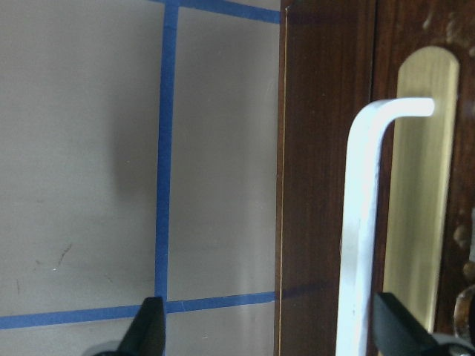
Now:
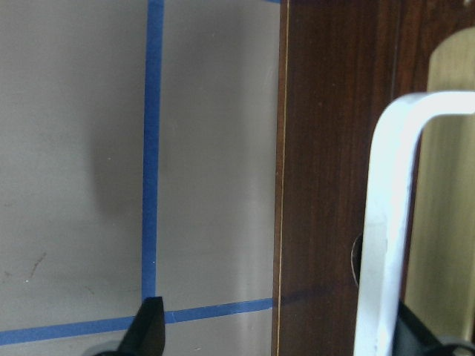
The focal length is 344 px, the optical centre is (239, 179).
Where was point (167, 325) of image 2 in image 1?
[177, 313]
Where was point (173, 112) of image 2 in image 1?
[184, 120]
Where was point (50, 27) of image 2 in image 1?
[80, 48]
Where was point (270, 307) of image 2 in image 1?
[272, 300]
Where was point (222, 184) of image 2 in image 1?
[227, 185]
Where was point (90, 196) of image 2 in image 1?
[110, 194]
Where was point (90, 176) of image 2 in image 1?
[111, 176]
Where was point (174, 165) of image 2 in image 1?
[185, 167]
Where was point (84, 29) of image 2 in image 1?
[108, 49]
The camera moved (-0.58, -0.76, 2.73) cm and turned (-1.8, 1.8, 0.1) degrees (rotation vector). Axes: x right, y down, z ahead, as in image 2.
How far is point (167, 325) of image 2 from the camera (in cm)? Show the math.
Match in image 1: (177, 313)
Lens distortion: small
With the camera's turn undone = (177, 313) rotated by (1.8, -1.8, -0.1) degrees = (167, 302)
Shift in y = 302 - 325 = -23 px
Pixels from centre = 302 - 179 = 123 px
Depth = (focal length * move down - pixels from centre * move ahead) / shift = (344 * (-0.76) - 123 * 2.73) / (-23) = (-261.44 - 335.79) / (-23) = -597.23 / (-23) = 26.0 cm
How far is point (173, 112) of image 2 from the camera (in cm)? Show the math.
Match in image 1: (184, 120)
Lens distortion: small
With the camera's turn undone = (184, 120) rotated by (1.8, -1.8, -0.1) degrees = (172, 109)
Shift in y = 109 - 112 = -3 px, too small to triangulate
Depth: about 23.4 cm
